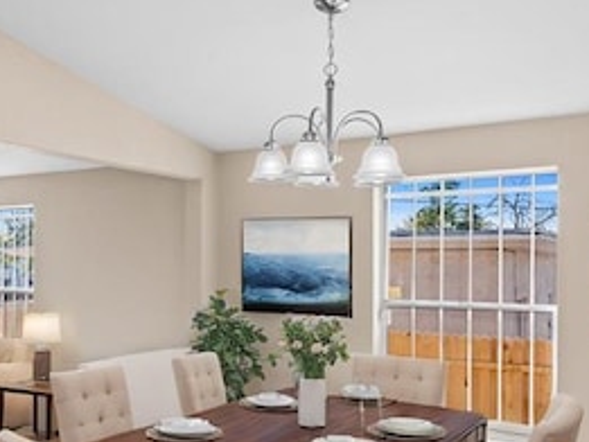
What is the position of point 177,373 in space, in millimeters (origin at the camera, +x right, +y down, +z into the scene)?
(-589, 756, 3304)

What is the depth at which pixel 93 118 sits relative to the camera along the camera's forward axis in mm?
3619

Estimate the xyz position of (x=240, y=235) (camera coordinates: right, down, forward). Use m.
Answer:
(-0.39, 0.11, 4.66)

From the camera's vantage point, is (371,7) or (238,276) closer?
(371,7)

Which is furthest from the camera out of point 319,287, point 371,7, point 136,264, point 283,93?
point 136,264

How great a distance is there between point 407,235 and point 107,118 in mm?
1888

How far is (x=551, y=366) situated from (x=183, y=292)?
234 cm

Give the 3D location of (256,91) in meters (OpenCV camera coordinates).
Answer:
(-0.22, -0.66, 3.61)

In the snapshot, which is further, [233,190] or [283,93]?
[233,190]

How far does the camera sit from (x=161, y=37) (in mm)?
3069

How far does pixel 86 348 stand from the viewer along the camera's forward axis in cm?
536

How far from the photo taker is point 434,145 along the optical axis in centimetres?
407

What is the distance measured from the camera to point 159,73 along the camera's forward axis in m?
3.45

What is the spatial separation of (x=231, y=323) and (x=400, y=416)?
1.57 metres

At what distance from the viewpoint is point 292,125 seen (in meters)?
4.05

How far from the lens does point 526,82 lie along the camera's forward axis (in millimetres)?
3307

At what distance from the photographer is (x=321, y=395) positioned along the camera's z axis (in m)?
2.83

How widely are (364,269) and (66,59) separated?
6.82ft

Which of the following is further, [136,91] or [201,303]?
[201,303]

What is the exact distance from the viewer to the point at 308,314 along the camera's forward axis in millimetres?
4348

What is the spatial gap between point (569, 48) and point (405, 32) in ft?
2.16

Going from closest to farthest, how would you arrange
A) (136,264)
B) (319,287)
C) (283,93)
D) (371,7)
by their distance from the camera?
(371,7), (283,93), (319,287), (136,264)

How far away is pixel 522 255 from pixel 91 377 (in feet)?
7.83
